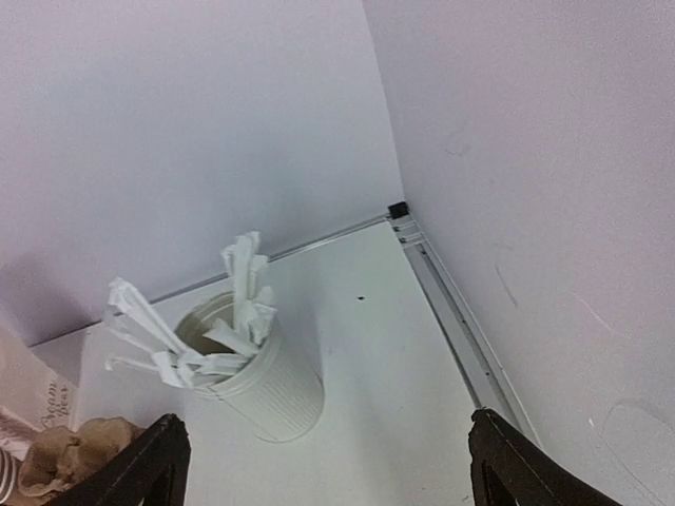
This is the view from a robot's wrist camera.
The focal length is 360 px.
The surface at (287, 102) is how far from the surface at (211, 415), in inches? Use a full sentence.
The estimated distance from the surface at (287, 102) to the surface at (211, 415) is 16.5 in.
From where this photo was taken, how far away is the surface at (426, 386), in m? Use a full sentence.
The camera is separated from the surface at (426, 386) by 0.369 m.
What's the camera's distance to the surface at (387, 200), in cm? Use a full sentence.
The surface at (387, 200) has a depth from the camera of 59.3 cm.
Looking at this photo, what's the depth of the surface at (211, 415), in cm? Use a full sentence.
The range from the camera to the surface at (211, 415) is 41.3 cm.
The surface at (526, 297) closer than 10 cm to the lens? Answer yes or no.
no
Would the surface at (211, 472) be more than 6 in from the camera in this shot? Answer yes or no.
yes
